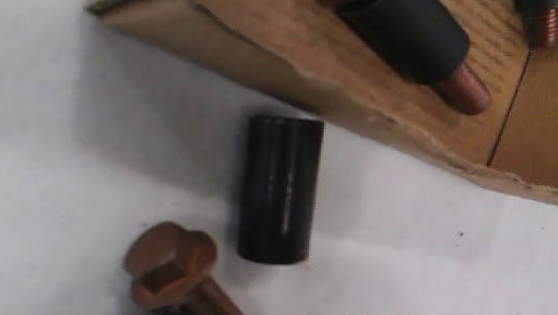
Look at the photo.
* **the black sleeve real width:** 1.8 cm
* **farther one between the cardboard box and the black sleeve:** the black sleeve
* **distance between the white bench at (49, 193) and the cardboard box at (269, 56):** 5.1 cm
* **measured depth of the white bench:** 10.2 cm
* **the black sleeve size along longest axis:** 3.3 cm
